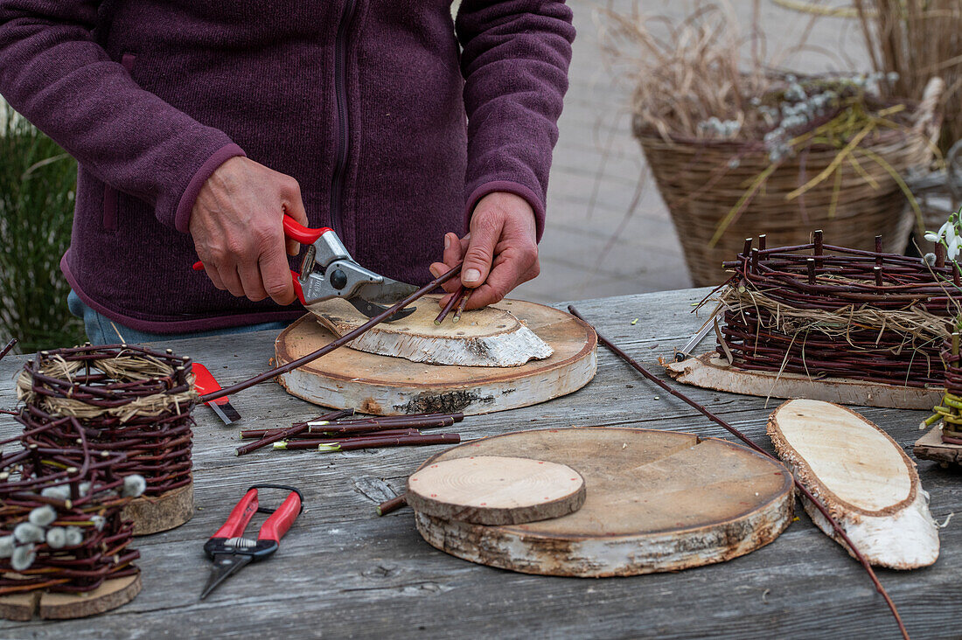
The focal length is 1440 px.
Q1. Which of the oval birch wood slice at [628, 505] or the long bent willow stick at [332, 344] is the shorter distance from the camera?
A1. The oval birch wood slice is the nearer one.

Q2. Actual length of the oval birch wood slice at [628, 505], please. A rough figure will do.
A2. I make the oval birch wood slice at [628, 505] about 0.3 m.

Q3. Estimate the camera's range to the red-handled pruning shears at [339, 274]. A rough figure will do.
A3. Looks like 1.3 m.

Q4. depth of the woven willow basket at [769, 209]
A rough figure will do.
A4. Depth: 2.4 m.

Q5. Need to know how long the red-handled pruning shears at [339, 274] is before moving on. A rough figure will do.
A5. close to 0.2 m

